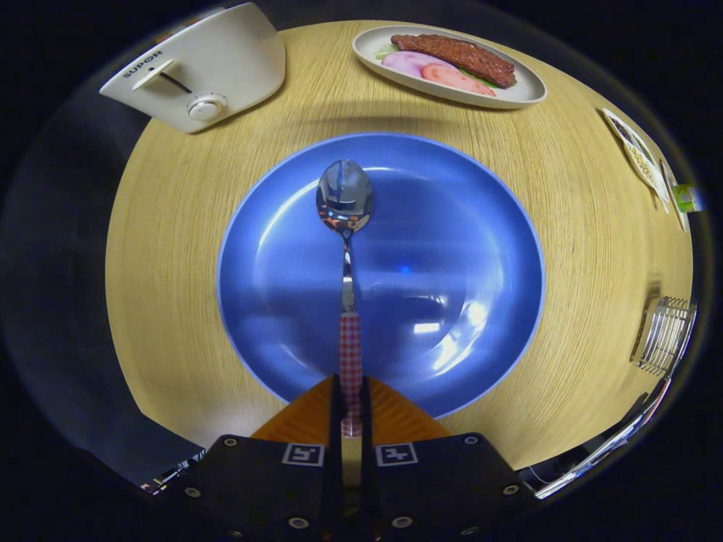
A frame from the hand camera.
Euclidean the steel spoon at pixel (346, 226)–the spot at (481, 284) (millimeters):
100
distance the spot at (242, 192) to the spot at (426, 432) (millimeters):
218
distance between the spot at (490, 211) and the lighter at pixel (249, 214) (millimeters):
no lighter in view
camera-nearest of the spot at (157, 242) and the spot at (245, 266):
spot at (245, 266)
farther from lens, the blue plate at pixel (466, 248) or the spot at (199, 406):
spot at (199, 406)
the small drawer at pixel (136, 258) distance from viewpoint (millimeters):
not in the image
